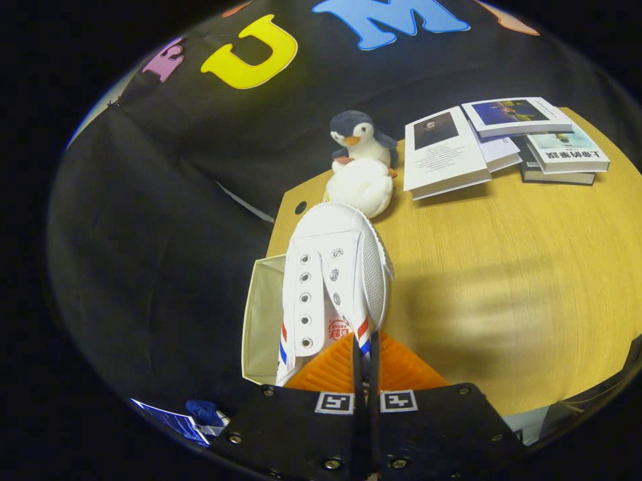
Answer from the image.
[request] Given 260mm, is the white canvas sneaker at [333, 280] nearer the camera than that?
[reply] yes
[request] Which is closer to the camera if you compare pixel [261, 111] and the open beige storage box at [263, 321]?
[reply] the open beige storage box at [263, 321]
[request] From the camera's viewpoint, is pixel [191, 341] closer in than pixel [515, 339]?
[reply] no
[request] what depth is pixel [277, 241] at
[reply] about 779mm
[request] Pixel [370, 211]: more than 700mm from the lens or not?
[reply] no
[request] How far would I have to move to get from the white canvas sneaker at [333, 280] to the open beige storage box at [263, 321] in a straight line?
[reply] about 303mm
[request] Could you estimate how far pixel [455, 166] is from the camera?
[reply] about 313mm
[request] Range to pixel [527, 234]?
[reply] about 244mm
